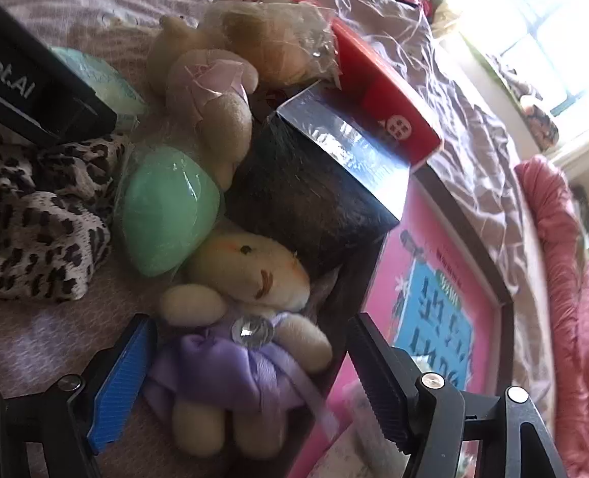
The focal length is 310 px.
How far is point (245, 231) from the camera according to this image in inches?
6.70

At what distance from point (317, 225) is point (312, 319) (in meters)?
0.050

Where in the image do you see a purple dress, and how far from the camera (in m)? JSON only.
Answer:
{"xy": [240, 371], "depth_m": 0.096}

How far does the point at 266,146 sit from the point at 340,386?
0.123m

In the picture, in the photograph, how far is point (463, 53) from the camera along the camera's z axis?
2148mm

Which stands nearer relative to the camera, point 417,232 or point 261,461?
point 261,461

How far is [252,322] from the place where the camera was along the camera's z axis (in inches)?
4.55

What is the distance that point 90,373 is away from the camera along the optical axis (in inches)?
2.63

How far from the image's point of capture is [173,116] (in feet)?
0.426

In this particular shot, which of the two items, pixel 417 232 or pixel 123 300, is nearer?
pixel 123 300

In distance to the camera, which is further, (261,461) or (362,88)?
(362,88)

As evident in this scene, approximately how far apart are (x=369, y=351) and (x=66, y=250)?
0.336 ft

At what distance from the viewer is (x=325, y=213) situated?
5.79 inches

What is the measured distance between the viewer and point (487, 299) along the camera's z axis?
30.7 cm

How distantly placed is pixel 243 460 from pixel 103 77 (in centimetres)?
17.6

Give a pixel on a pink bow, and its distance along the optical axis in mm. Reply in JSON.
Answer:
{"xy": [215, 90], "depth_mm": 119}

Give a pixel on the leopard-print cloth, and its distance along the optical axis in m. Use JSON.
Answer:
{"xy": [31, 233], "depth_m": 0.075}

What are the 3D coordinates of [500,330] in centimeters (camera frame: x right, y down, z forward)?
(23.5, 10.2, 28.9)

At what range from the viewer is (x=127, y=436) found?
87 mm

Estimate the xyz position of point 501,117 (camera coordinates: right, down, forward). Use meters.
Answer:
(1.968, -1.100, 2.319)

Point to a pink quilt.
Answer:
(577, 294)

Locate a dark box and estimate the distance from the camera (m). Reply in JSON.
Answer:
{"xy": [327, 172], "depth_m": 0.133}

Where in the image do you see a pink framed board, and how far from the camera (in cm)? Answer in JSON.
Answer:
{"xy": [439, 294], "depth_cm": 24.4}
